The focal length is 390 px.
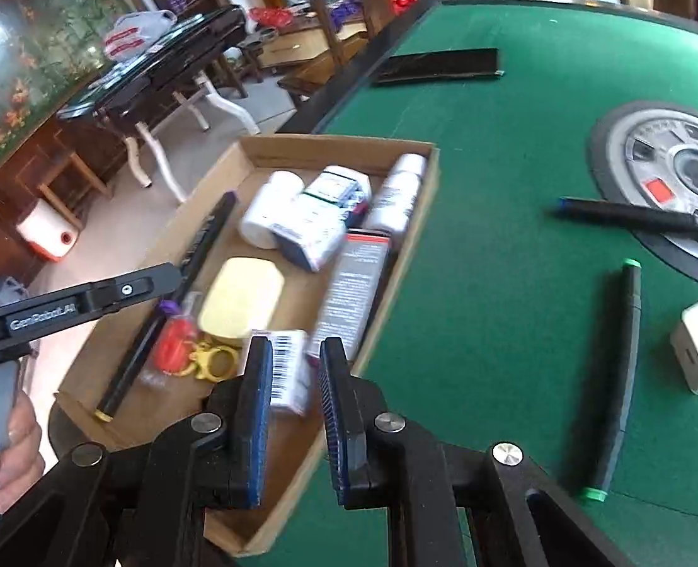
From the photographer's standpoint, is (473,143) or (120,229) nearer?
(473,143)

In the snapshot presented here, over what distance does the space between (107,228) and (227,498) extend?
2.463 m

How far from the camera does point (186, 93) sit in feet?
6.292

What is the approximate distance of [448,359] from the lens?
0.733 feet

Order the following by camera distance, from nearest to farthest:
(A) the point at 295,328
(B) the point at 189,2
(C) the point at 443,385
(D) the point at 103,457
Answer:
(D) the point at 103,457
(C) the point at 443,385
(A) the point at 295,328
(B) the point at 189,2

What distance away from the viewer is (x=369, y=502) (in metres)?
0.069

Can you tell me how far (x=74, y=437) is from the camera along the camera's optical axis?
25.2 centimetres

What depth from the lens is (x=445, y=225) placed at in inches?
11.09

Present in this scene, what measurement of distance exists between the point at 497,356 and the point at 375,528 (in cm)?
11.7

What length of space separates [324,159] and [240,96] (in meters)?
2.528

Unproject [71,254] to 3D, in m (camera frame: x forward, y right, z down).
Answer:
(2.027, -1.765, -0.160)

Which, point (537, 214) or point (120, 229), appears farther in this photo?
point (120, 229)

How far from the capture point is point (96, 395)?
26.3 centimetres

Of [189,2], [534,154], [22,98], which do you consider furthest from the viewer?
[189,2]

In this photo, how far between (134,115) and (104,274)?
900 mm

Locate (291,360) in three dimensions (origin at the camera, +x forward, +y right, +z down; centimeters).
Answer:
(21.5, -3.2, 4.3)

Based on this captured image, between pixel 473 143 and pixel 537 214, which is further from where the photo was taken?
pixel 473 143

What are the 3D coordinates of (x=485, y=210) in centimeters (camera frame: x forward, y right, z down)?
(27.8, 10.4, -5.3)

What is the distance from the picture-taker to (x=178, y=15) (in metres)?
2.454

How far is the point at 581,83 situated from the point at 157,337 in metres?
0.486

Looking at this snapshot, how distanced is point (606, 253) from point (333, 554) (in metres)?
0.248

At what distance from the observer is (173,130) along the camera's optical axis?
98.60 inches

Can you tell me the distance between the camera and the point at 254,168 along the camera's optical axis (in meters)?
0.379
